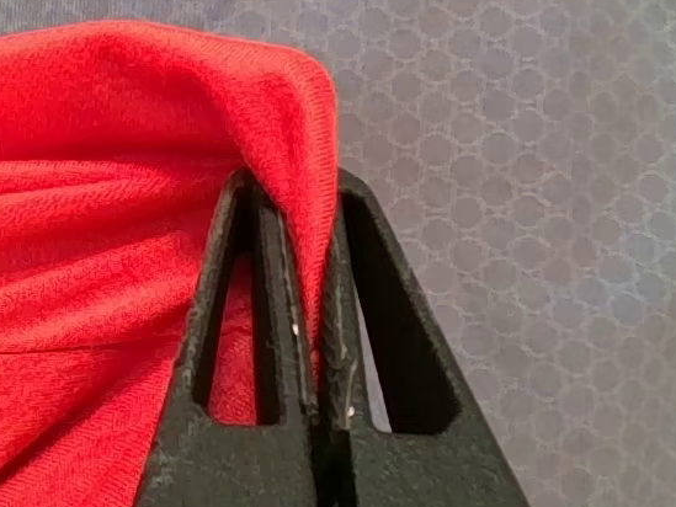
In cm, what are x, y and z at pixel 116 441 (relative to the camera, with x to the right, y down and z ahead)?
(-3.8, 3.2, 13.2)

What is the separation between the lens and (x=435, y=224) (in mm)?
161

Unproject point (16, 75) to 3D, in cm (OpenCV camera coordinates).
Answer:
(-5.1, -2.8, 11.8)

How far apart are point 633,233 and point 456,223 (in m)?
0.037

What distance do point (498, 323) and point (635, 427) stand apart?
0.035 m

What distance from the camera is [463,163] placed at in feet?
0.529

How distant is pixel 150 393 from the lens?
0.435 feet

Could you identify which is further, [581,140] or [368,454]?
[581,140]

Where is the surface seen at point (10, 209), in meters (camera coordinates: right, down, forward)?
(-0.053, -0.007, 0.122)

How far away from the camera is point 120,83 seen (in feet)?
0.400

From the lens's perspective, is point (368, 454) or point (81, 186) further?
point (81, 186)

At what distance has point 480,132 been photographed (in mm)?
162

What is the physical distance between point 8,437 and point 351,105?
0.087 meters

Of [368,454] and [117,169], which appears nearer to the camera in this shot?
[368,454]

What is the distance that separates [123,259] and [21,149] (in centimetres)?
2.5

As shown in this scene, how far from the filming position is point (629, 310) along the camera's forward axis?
0.170 meters

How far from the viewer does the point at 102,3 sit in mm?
141

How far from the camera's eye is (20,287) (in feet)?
0.416

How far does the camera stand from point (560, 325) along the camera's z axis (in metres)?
0.165

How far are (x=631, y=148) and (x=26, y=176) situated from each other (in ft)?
0.394

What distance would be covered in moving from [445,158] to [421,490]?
0.295ft
